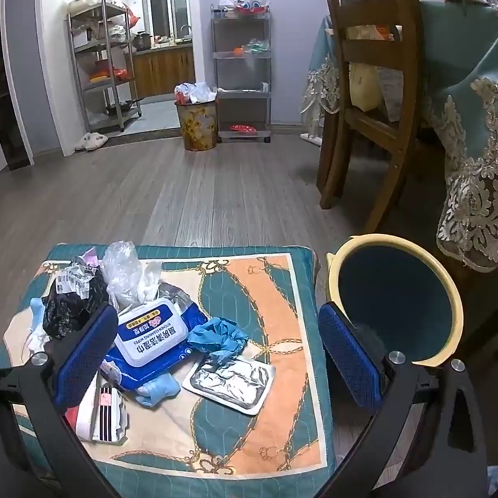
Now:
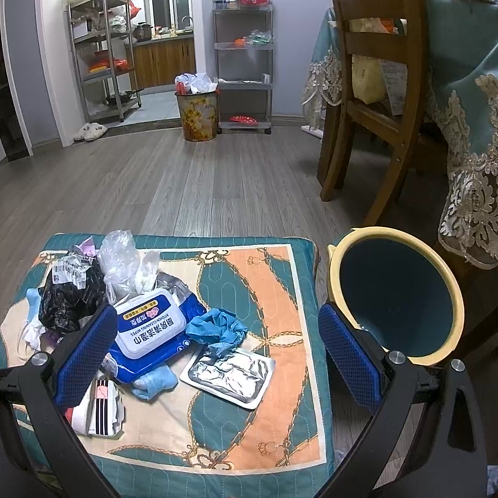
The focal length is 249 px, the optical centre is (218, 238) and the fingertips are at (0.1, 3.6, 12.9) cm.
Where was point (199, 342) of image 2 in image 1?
[200, 350]
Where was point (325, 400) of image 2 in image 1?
[325, 405]
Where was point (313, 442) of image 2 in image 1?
[314, 446]
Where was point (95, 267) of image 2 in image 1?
[98, 277]
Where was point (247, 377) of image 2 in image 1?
[248, 384]
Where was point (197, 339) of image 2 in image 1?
[199, 347]
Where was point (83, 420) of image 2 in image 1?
[87, 426]
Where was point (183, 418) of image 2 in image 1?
[185, 424]
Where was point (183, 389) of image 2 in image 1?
[185, 396]
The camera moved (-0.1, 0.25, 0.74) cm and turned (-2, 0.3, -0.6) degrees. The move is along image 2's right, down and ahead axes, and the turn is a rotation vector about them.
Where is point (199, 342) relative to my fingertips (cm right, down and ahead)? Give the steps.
Same point in image 1: (200, 350)
Lens distortion: small
Corrected for the turn = (200, 350) rotated by (2, -0.3, 0.6) degrees = (198, 340)
Disparity in y = 340 − 342 = -2 px, too small to triangulate
Depth ≈ 25.8 cm
Right of the camera ≈ -2.1 cm
Down from the camera ≈ 11.5 cm
Offset = (right, down, depth) − fingertips = (-2.1, 11.5, 25.8) − (0.1, 3.6, 12.9) = (-2.2, 7.9, 12.9) cm
Would closing now pinch that exact spot? no
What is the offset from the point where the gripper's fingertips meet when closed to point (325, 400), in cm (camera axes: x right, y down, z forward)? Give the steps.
Same point in image 1: (325, 405)
Lens distortion: too large to triangulate
Depth ≈ 22.0 cm
Right of the camera ≈ 12.3 cm
Down from the camera ≈ 18.4 cm
Offset = (right, down, depth) − fingertips = (12.3, 18.4, 22.0) − (0.1, 3.6, 12.9) = (12.2, 14.8, 9.1) cm
Would closing now pinch that exact spot? no
